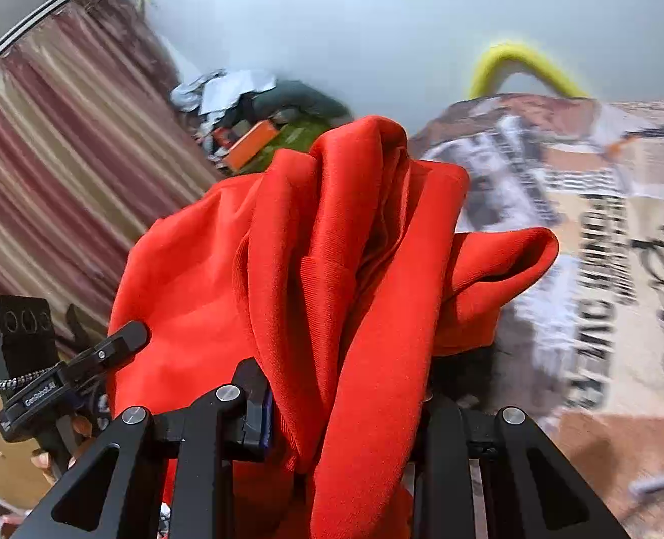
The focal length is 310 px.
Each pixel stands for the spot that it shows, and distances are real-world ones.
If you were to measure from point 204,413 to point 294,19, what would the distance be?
149.6cm

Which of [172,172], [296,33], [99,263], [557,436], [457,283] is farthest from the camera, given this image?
[172,172]

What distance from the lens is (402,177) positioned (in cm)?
10.9

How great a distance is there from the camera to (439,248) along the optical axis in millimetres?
95

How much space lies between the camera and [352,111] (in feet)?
4.569

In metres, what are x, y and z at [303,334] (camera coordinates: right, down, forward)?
(-0.008, 0.017, 0.082)

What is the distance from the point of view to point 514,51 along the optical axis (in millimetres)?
744

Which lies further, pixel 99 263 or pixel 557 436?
pixel 99 263

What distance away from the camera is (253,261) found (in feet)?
0.289

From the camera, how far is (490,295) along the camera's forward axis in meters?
0.093

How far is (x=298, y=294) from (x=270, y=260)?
0.012 metres

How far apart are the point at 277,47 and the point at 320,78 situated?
0.271 m

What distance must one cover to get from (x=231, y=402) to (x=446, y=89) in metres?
1.350

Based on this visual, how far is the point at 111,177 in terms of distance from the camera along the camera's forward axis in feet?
4.106

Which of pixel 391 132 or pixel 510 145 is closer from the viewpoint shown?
pixel 391 132

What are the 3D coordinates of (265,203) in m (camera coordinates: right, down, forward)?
(-0.022, -0.022, 0.098)

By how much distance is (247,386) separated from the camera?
0.082 meters
